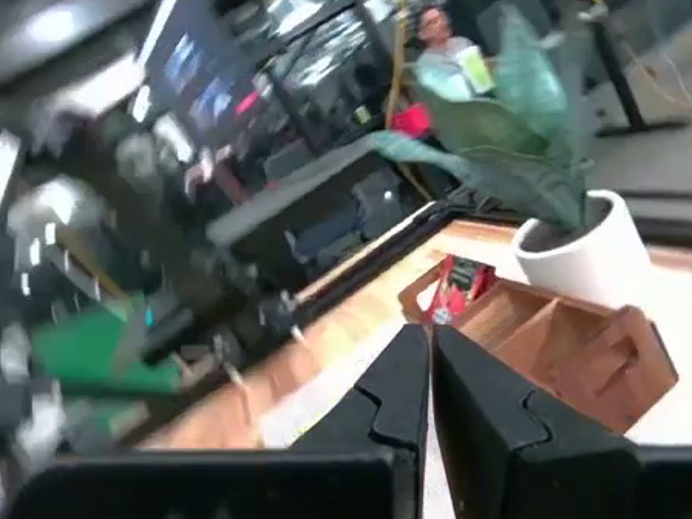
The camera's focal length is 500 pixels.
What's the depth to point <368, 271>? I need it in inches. ~31.5 inches
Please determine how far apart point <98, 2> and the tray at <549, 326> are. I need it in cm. ~421.5 centimeters
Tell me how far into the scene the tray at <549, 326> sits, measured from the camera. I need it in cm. ~35.1 centimeters
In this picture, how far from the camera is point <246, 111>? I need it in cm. ~117.6 centimeters
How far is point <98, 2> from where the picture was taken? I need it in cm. ~363.3 centimeters
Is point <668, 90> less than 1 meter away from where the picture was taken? Nope
